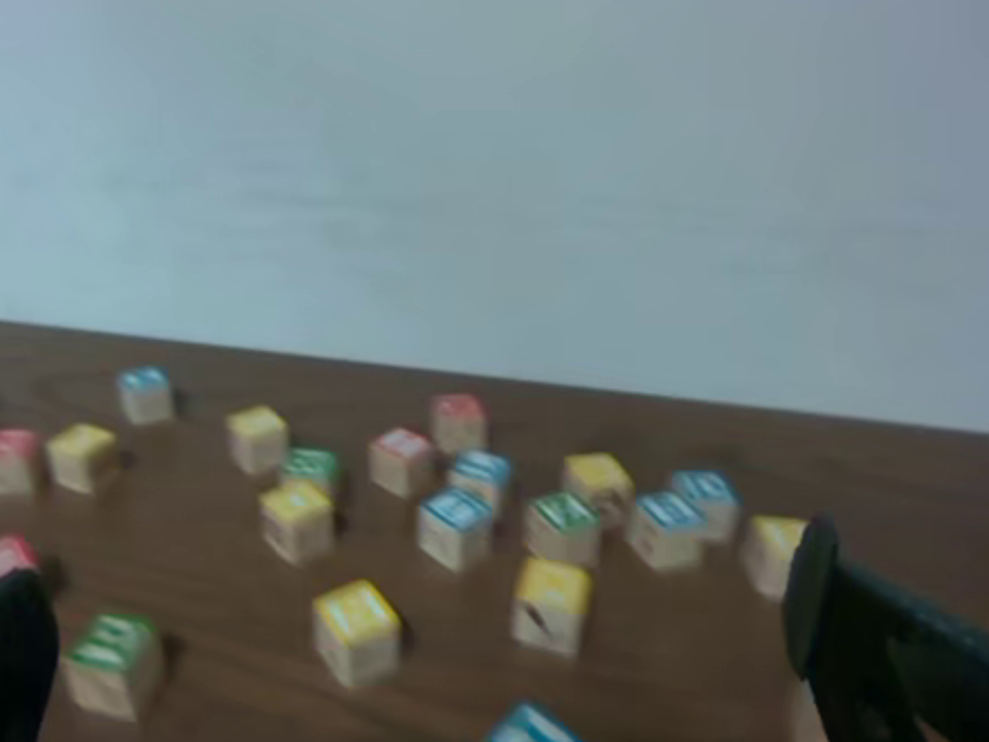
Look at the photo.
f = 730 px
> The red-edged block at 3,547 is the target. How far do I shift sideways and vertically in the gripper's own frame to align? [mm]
216 to the left, 172 down
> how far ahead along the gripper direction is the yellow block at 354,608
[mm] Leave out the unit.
197
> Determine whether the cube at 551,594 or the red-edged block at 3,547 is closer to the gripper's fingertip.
cube
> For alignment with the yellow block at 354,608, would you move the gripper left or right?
left
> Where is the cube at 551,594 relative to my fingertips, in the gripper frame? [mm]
67 to the right, 179 down, 208 forward
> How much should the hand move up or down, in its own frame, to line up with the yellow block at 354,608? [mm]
178 down
